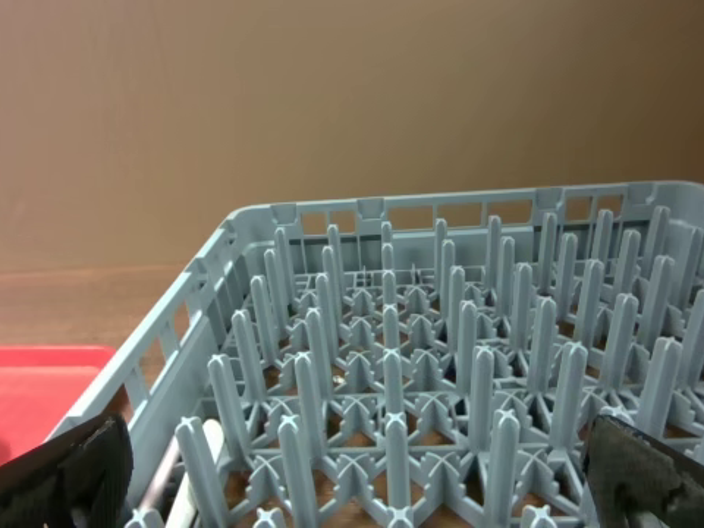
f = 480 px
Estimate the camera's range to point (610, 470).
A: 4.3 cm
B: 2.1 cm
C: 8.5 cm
C
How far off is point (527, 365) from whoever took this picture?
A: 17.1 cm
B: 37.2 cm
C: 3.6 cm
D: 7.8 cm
B
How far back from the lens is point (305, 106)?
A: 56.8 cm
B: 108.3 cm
A
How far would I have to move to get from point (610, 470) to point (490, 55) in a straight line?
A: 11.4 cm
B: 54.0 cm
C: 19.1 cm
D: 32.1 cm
B
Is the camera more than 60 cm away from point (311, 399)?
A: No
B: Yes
A
